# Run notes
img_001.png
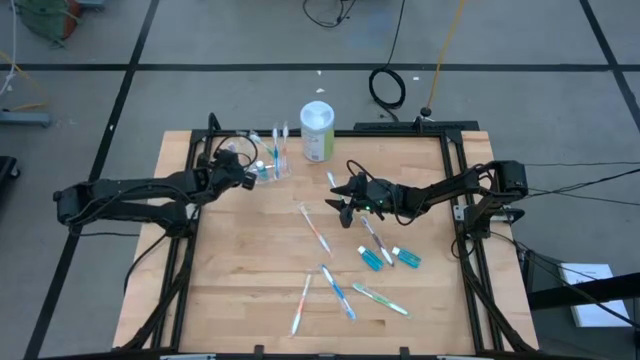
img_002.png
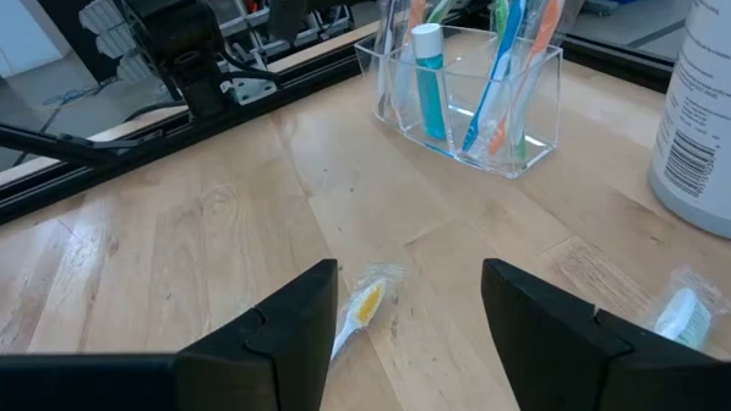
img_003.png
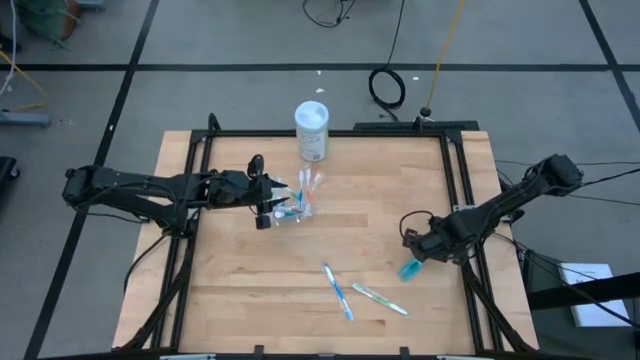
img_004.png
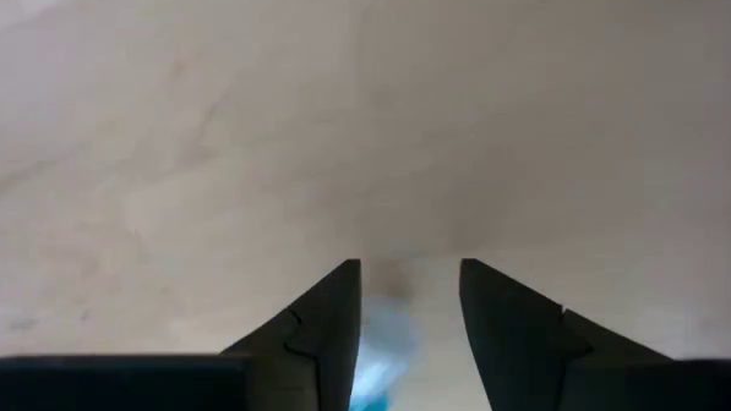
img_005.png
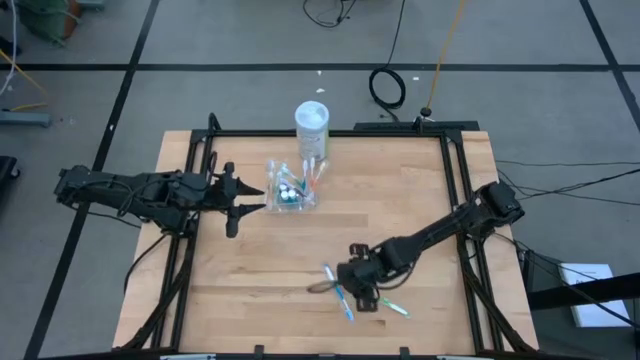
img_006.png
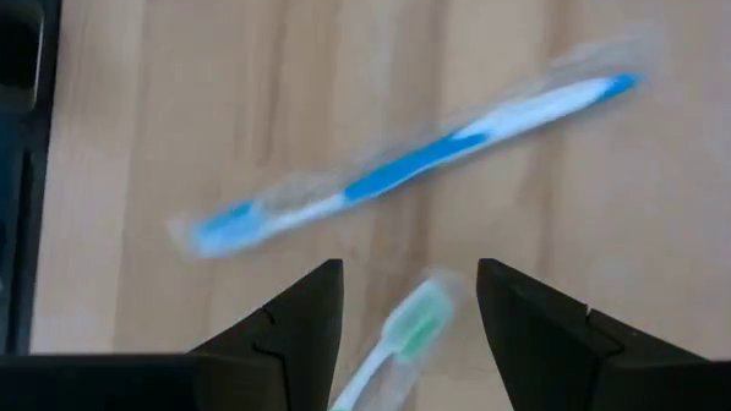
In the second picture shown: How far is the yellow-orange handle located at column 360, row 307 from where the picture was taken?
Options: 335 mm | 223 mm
223 mm
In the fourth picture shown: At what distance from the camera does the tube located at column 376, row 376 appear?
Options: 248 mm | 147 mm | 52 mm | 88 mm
147 mm
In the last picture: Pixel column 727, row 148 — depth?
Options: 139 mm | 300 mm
139 mm
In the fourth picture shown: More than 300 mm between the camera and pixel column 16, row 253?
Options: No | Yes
No
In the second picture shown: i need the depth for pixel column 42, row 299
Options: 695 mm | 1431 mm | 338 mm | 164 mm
338 mm
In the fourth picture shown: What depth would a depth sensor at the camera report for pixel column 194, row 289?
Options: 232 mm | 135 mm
135 mm
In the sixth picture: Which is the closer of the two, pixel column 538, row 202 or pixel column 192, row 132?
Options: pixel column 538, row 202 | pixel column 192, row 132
pixel column 538, row 202
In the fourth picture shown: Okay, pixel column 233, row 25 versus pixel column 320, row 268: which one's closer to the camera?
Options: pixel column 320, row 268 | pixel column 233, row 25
pixel column 233, row 25
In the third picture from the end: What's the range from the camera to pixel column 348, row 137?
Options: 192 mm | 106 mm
106 mm
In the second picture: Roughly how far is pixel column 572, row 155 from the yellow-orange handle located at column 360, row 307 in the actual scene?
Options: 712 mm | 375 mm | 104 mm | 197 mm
197 mm
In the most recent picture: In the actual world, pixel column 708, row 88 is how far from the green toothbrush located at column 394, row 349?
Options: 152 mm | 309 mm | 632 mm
152 mm
